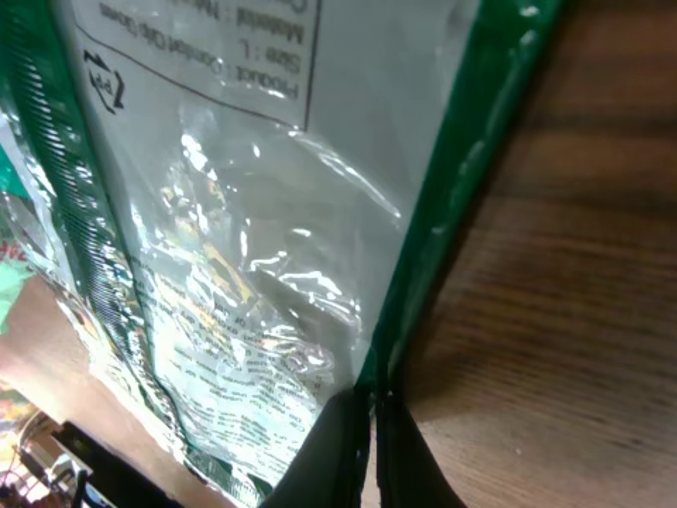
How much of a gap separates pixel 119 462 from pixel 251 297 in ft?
1.486

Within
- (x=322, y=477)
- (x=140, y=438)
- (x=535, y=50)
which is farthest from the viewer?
(x=140, y=438)

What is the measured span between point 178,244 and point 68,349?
0.850ft

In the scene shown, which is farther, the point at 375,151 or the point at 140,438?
the point at 140,438

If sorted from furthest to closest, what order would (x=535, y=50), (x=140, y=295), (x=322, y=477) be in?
(x=140, y=295) → (x=322, y=477) → (x=535, y=50)

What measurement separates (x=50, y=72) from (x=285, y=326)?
5.5 cm

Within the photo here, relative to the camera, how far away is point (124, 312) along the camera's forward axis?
0.112 m

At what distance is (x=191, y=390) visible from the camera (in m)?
0.122

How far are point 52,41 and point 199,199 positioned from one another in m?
0.030

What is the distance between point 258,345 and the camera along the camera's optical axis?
0.299 feet

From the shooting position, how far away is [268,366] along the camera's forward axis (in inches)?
3.72

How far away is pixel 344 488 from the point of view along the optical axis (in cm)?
6.6

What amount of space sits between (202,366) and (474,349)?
0.066 meters

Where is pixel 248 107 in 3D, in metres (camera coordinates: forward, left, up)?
(0.061, 0.012, 0.019)

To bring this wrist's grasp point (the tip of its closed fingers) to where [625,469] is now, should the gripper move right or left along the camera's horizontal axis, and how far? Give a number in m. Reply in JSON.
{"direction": "right", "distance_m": 0.038}

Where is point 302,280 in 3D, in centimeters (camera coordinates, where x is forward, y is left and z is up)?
(7.4, 0.6, -0.4)

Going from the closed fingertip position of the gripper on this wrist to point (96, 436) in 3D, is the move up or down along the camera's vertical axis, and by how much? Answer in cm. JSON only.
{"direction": "down", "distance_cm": 14.1}

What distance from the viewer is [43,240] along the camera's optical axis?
0.110m

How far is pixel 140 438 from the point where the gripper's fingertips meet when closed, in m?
0.282

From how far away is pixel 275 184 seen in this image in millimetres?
66

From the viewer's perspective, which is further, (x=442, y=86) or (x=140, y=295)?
(x=140, y=295)

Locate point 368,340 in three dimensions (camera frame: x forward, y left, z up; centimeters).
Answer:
(7.8, -0.5, -1.5)

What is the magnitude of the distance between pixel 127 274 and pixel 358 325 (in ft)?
0.179

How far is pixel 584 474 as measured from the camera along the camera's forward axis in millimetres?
72

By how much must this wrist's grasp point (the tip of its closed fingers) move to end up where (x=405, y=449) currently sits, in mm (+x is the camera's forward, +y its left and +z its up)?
(-25, -5, 5)

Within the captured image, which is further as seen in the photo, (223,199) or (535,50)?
(223,199)

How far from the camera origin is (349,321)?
2.99 inches
